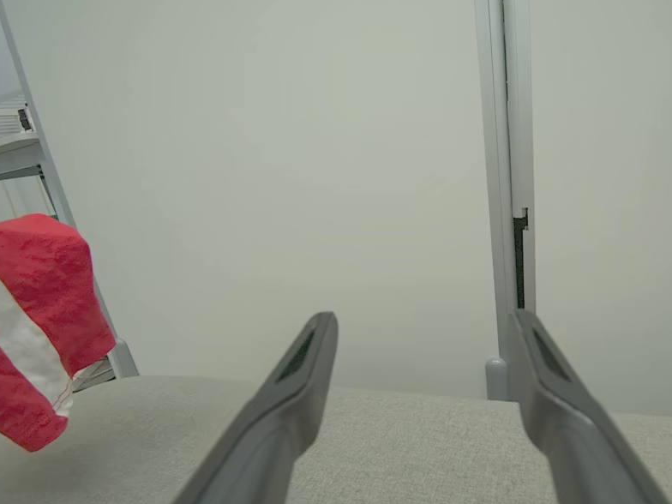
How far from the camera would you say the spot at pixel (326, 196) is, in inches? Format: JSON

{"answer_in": 30.0}

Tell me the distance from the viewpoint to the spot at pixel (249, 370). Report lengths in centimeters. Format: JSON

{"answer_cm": 96.9}

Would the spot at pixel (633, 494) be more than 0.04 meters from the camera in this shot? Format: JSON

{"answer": true}

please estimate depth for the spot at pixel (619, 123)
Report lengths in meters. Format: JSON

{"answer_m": 0.511}

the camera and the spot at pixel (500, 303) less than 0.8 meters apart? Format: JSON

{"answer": true}

